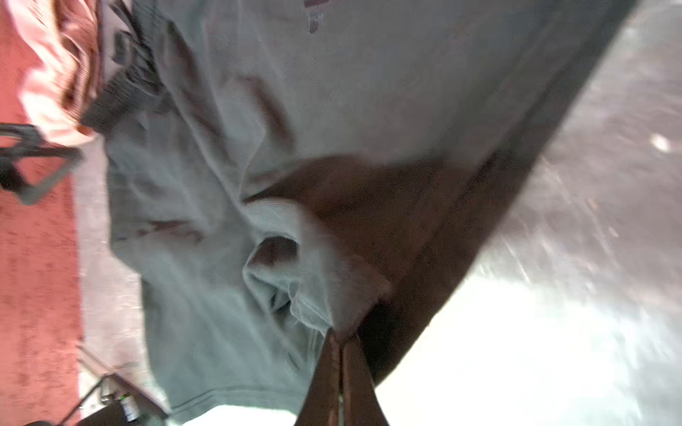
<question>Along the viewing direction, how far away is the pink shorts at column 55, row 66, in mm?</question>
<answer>Somewhere near 419 mm.</answer>
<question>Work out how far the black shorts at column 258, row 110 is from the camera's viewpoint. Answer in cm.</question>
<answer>I'd estimate 18.5 cm.</answer>
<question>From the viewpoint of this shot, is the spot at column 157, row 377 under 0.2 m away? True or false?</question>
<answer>false</answer>
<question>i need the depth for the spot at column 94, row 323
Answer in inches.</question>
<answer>The camera is 19.3 in from the spot at column 94, row 323.</answer>
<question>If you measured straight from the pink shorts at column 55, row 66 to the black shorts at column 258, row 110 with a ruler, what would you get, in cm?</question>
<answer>I'd say 51.8 cm.</answer>
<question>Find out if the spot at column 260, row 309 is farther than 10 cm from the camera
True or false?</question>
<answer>true</answer>
